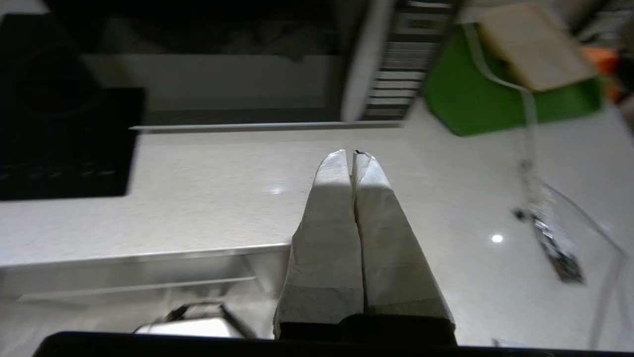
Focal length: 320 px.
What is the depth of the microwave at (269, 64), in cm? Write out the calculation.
Physical size ≈ 47.8 cm
Endpoints: (85, 64), (432, 64)
Apparent size = 432 - 85 = 347 px
Distance from the camera = focal length * physical size / apparent size = 320 * 47.8 / 347 = 44.1 cm
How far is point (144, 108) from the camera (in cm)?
50.6
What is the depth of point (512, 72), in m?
0.681
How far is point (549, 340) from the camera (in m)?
0.484
